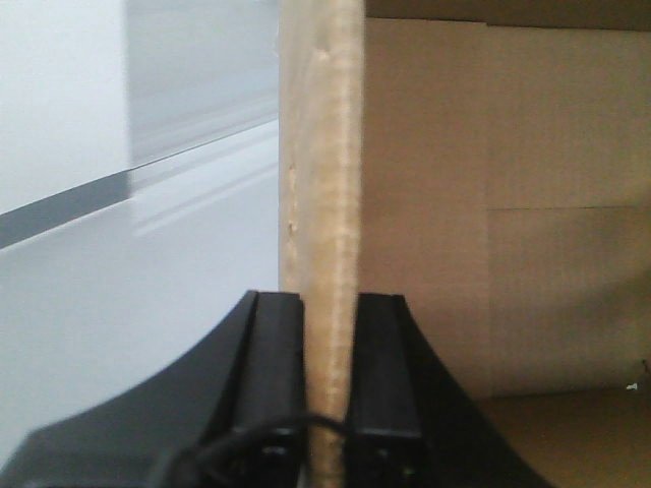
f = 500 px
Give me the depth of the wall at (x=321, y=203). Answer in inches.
3.7 in
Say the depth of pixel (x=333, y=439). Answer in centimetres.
8.1 cm
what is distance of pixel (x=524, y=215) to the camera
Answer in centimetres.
34.7 cm
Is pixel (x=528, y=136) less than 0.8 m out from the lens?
yes
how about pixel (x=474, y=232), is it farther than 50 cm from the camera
no
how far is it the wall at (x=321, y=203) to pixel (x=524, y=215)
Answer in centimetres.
29.2 cm
